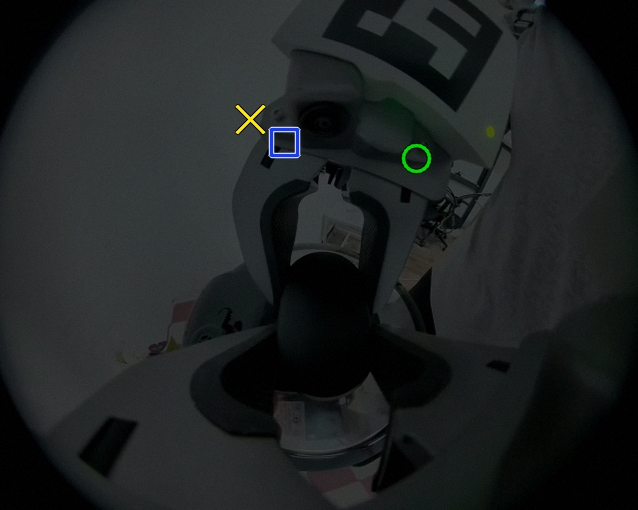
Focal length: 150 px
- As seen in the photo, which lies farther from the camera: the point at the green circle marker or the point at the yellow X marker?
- the point at the yellow X marker
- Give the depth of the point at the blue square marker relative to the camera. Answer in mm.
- 62 mm
